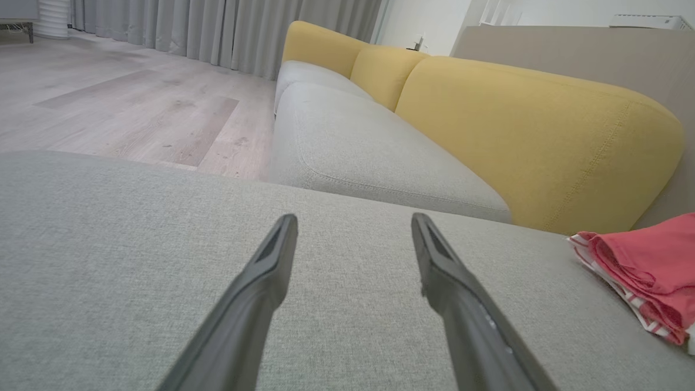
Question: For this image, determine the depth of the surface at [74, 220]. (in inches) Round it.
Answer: 8 inches.

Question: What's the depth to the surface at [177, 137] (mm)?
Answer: 1264 millimetres.

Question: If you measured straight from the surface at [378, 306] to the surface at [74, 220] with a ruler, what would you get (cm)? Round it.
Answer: 24 centimetres.

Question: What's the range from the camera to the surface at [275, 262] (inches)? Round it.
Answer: 3 inches.

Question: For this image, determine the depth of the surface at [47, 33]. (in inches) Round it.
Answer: 83 inches.

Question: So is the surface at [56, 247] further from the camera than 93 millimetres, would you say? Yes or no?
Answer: Yes.

